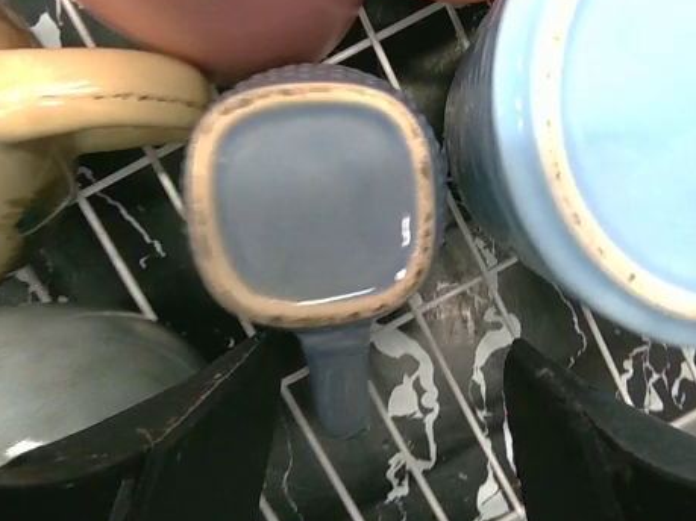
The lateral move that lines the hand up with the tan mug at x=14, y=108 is 75 mm to the left.
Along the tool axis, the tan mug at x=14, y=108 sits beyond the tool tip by 19 mm.
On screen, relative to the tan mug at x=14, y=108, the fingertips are lower.
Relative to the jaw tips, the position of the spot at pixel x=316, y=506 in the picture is lower.
